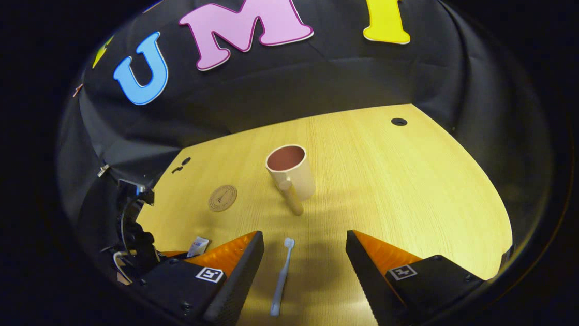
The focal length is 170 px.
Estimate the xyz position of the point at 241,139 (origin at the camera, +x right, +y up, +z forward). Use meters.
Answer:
(-0.181, 0.099, 0.601)

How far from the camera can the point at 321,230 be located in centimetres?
25.1

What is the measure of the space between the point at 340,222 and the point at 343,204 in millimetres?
40

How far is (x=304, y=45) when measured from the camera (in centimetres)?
33.9

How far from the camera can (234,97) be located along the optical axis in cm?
47.3

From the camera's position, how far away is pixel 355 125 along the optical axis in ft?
1.51

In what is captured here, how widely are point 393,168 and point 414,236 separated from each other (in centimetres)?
16.9

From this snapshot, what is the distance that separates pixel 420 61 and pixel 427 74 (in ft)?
0.21

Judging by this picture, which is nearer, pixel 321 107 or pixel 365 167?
pixel 365 167

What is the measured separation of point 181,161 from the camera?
632mm

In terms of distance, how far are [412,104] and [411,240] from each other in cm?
55.8

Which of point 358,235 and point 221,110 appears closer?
point 358,235

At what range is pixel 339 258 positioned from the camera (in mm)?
202

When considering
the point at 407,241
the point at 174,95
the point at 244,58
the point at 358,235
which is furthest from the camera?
the point at 174,95

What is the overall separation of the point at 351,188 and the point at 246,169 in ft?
0.91

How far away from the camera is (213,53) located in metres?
0.33

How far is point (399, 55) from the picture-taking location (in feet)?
1.05

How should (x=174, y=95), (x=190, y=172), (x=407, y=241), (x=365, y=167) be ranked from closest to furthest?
(x=407, y=241)
(x=365, y=167)
(x=174, y=95)
(x=190, y=172)

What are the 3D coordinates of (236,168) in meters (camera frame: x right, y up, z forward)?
(-0.151, -0.019, 0.459)

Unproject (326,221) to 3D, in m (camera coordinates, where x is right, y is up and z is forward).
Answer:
(0.061, -0.113, 0.261)

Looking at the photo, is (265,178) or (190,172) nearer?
(265,178)

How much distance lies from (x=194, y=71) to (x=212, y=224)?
0.48m

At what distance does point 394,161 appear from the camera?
0.31 m
